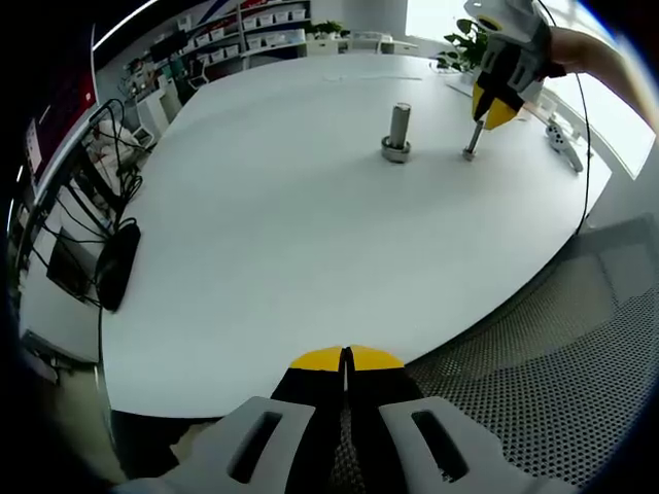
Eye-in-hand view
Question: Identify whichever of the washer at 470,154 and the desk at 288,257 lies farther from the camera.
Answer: the washer

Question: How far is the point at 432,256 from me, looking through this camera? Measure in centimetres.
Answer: 17.1 cm

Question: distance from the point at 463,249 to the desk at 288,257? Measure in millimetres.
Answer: 152 mm

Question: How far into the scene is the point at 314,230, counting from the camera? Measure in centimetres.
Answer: 18.7 cm

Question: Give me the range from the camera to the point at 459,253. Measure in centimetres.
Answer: 17.1 cm

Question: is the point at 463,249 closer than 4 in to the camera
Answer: no

